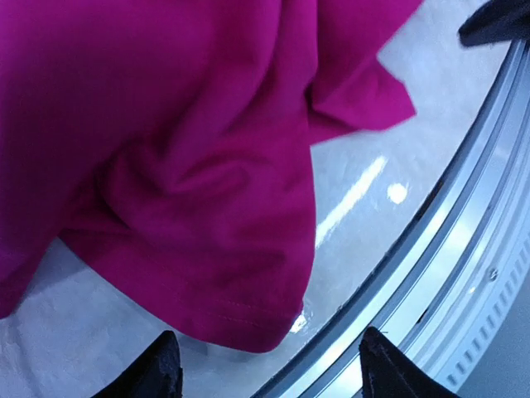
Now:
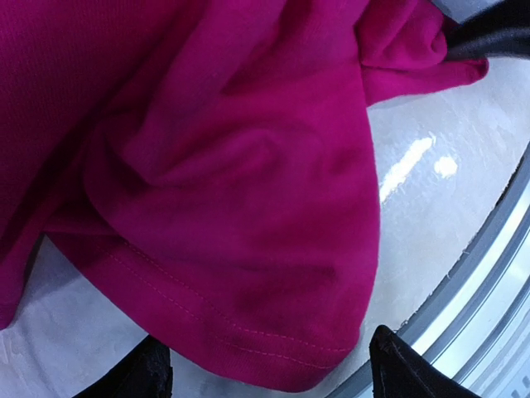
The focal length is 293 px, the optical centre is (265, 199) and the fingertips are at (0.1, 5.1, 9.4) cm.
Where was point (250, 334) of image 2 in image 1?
[224, 305]
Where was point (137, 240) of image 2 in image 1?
[148, 235]
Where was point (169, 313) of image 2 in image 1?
[160, 295]
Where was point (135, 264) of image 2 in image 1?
[137, 256]
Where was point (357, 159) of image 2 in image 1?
[300, 182]
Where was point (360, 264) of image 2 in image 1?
[302, 251]
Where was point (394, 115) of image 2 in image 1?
[330, 151]
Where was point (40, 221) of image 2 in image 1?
[65, 221]
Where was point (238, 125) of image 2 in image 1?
[224, 157]
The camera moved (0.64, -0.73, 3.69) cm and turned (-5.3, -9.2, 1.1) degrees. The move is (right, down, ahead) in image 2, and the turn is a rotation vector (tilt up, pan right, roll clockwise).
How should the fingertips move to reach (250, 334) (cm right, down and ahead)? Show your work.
In image 1: (224, 305)
Lens distortion: large, but it mostly cancels out here
Corrected for the turn = (224, 305) rotated by (5.3, 9.2, -1.1) degrees = (274, 275)
Disparity in y = 275 - 334 = -59 px
Pixels from centre = 275 - 199 = 76 px
Depth = (focal length * move down - pixels from centre * move ahead) / disparity = (293 * (-0.73) - 76 * 3.69) / (-59) = (-213.89 - 280.44) / (-59) = -494.33 / (-59) = 8.4 cm
Right of the camera ≈ -0.5 cm
Down from the camera ≈ 4.1 cm
Offset = (right, down, depth) - fingertips = (-0.5, 4.1, 8.4) - (0.1, 5.1, 9.4) = (-0.6, -1.0, -1.0) cm
Is that point where the fingertips would close? maybe
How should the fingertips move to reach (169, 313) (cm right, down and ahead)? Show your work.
In image 1: (160, 295)
Lens distortion: large, but it mostly cancels out here
Corrected for the turn = (160, 295) rotated by (5.3, 9.2, -1.1) degrees = (214, 264)
Disparity in y = 264 - 313 = -49 px
Pixels from centre = 264 - 199 = 65 px
Depth = (focal length * move down - pixels from centre * move ahead) / disparity = (293 * (-0.73) - 65 * 3.69) / (-49) = (-213.89 - 239.85) / (-49) = -453.74 / (-49) = 9.3 cm
Right of the camera ≈ -3.3 cm
Down from the camera ≈ 4.0 cm
Offset = (right, down, depth) - fingertips = (-3.3, 4.0, 9.3) - (0.1, 5.1, 9.4) = (-3.4, -1.1, -0.1) cm
Is that point where the fingertips would close? maybe
